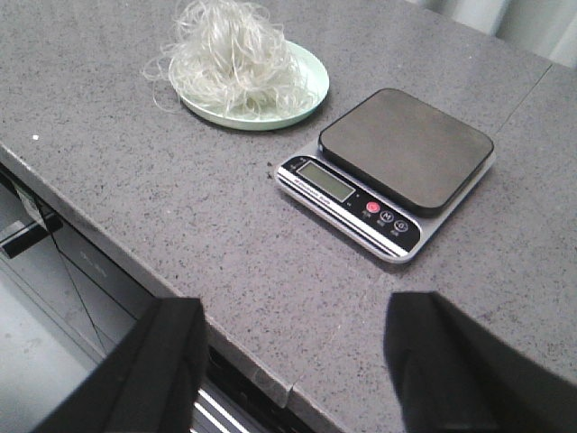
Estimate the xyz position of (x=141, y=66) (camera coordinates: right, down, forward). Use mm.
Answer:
(-173, -167, 535)

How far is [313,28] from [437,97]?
213 mm

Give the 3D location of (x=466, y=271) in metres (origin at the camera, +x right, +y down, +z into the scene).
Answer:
(0.155, 0.056, 0.383)

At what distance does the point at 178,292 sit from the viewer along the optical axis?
340 millimetres

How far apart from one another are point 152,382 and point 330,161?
0.35m

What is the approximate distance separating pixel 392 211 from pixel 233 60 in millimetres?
224

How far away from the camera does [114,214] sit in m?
0.38

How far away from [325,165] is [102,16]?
0.40m

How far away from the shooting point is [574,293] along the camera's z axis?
1.250 ft

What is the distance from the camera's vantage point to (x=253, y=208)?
404mm

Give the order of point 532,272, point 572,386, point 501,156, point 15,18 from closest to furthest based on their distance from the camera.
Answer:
point 572,386 → point 532,272 → point 501,156 → point 15,18

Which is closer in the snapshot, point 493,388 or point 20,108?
point 493,388

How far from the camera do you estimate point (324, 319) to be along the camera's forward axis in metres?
0.34

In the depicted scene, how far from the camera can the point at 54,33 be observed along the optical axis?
561 mm

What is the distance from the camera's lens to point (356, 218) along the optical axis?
1.250 feet

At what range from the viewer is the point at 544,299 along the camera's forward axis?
1.224 ft

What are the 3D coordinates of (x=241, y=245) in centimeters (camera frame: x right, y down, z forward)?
(-3.8, 3.4, 37.5)

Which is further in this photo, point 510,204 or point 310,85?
point 310,85

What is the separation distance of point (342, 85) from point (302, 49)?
0.227 ft

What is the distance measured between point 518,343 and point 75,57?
54.7cm

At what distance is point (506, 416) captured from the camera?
2.84 inches

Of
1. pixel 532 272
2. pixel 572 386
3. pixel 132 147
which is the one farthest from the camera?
pixel 132 147

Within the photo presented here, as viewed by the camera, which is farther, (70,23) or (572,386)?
(70,23)
